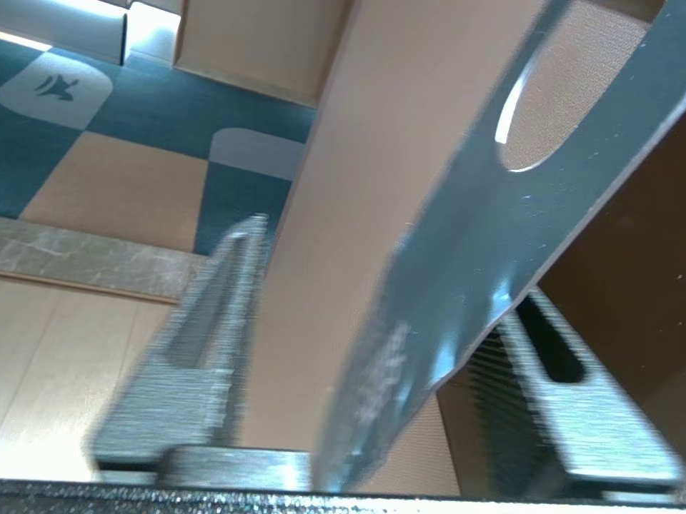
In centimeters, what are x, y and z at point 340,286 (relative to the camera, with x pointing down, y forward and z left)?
(3.0, 46.3, 0.2)

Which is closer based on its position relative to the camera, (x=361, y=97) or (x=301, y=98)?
(x=361, y=97)

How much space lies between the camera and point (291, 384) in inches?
22.19

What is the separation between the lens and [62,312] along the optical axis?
1.16 metres

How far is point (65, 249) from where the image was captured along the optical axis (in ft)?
4.35

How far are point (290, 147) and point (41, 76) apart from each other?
127.6 centimetres

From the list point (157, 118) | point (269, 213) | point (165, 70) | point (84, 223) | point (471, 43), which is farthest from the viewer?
point (165, 70)

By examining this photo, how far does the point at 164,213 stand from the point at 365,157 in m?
1.34

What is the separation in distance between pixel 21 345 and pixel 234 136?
5.185 ft

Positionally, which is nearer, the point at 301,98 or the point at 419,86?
the point at 419,86

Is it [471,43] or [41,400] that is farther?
[41,400]

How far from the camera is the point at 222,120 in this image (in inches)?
98.39

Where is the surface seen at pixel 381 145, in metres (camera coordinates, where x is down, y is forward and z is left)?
(-0.109, 0.458, -0.038)

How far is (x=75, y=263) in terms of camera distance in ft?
4.26

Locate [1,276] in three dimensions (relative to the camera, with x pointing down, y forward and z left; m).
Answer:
(0.052, 1.178, 0.911)

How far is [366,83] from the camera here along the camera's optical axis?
59.6 centimetres

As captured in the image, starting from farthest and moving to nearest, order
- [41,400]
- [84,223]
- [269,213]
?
[269,213]
[84,223]
[41,400]

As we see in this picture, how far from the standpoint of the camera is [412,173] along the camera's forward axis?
352 mm

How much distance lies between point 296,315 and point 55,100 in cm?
204.9

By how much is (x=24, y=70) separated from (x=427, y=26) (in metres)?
2.50

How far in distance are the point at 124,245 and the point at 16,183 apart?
47.3cm

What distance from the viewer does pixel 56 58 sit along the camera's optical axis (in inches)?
94.64

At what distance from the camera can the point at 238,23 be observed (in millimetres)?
2958
